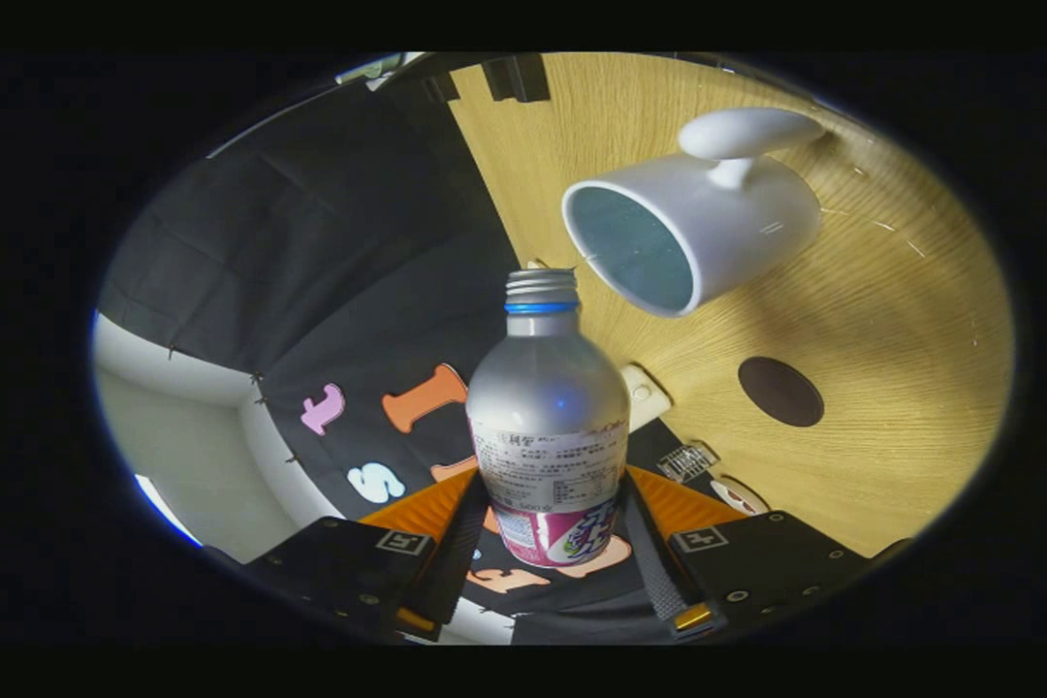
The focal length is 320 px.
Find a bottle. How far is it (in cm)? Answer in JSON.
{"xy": [546, 396], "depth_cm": 9.8}
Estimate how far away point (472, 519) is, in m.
0.11
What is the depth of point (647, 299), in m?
0.11
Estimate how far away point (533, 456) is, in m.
0.10
